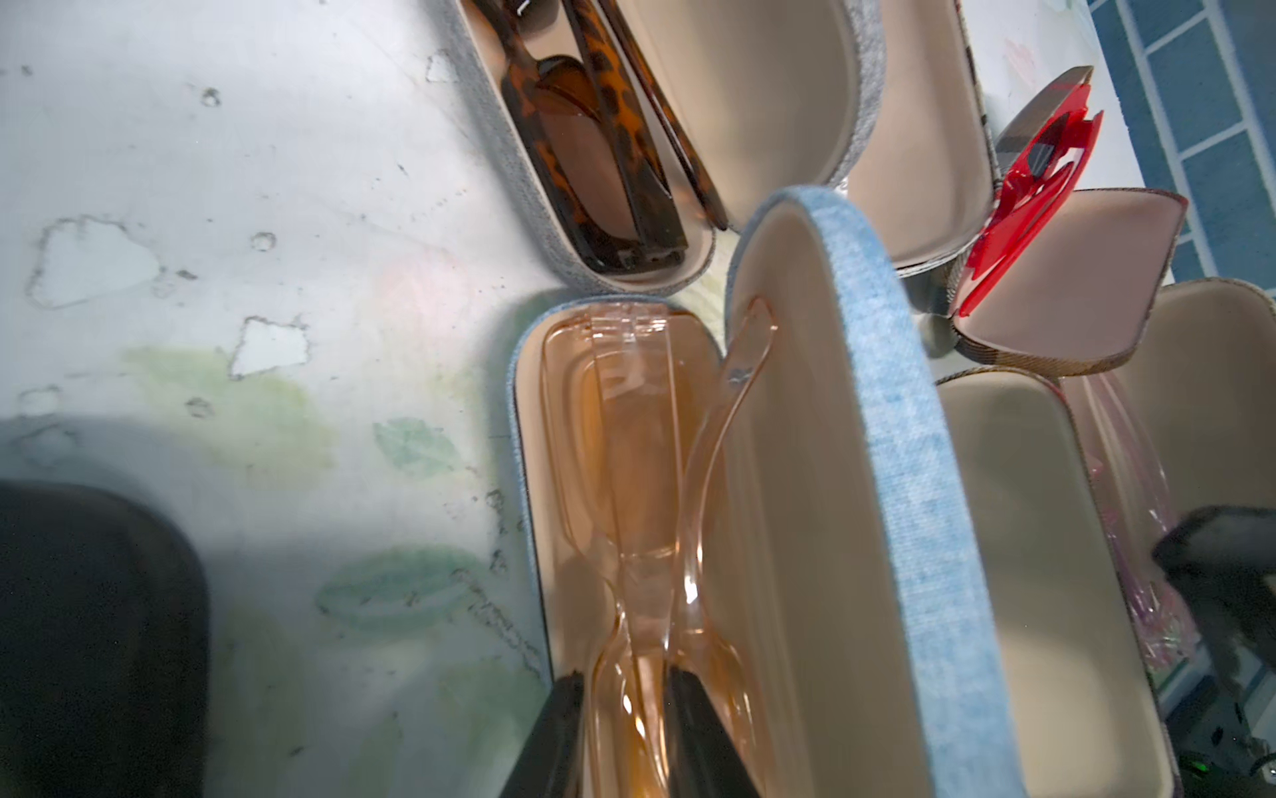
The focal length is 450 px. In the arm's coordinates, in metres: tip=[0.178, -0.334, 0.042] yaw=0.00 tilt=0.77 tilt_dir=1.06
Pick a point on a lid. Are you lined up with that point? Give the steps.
Lid: pixel (1061, 275)
Going straight down, the gripper lands at: (606, 662)
Gap right in the picture ≈ 0.219 m
Gap up in the picture ≈ 0.131 m
Picture right, in the arm's axes = (cos(yaw), sin(yaw)) = (cos(0.00), sin(0.00)) = (1.000, 0.000)
Picture up, in the arm's axes = (-sin(yaw), cos(yaw)) = (0.000, 1.000)
Move = gap right · picture right + gap up · picture up = 0.219 · (1.000, 0.000) + 0.131 · (0.000, 1.000) = (0.219, 0.131) m
Goal = tip + move = (0.178, -0.334) + (0.219, 0.131) = (0.397, -0.203) m
Distance to move = √(0.219² + 0.131²) = 0.255 m
Lined up (within 0.02 m)? 0.255 ≥ 0.02, so no
